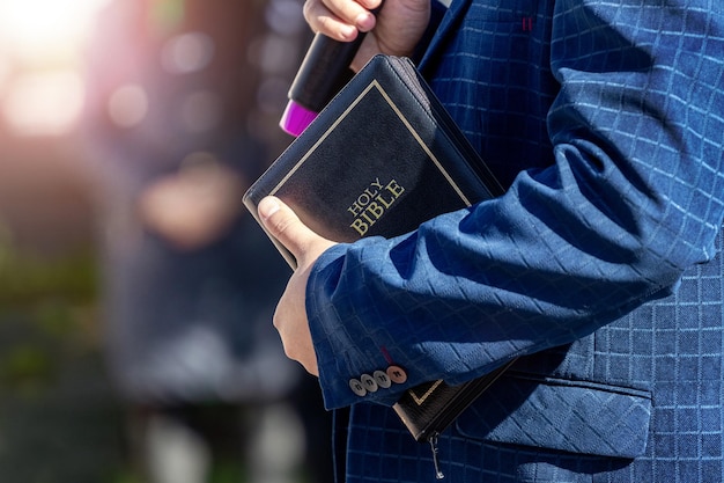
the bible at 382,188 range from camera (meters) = 1.187
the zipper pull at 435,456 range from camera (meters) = 1.179
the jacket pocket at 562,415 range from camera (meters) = 1.153
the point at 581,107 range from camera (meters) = 1.072
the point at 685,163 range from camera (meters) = 1.053
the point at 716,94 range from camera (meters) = 1.063
